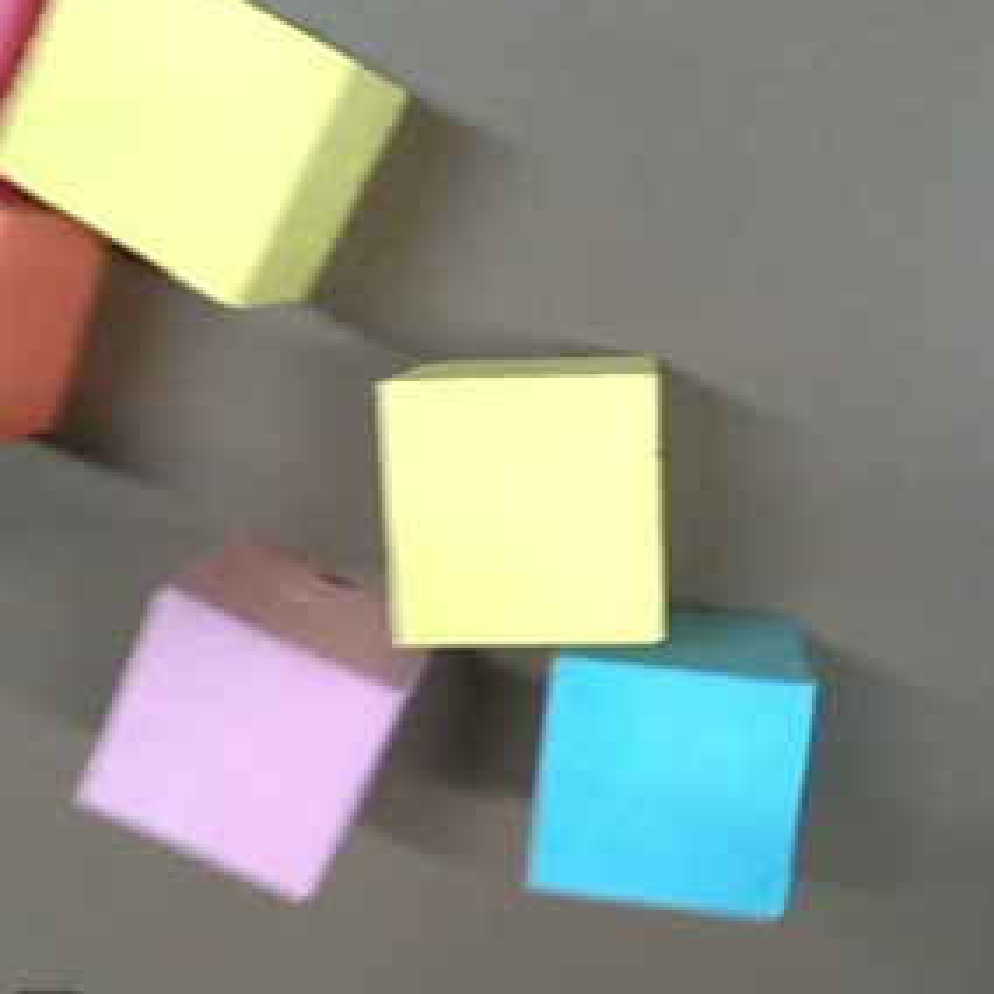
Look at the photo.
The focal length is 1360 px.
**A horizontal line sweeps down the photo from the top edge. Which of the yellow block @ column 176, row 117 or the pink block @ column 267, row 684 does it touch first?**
the yellow block

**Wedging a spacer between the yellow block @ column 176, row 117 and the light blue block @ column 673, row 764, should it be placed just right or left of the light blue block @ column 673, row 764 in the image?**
left

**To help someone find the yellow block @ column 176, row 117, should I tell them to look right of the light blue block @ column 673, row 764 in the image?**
no

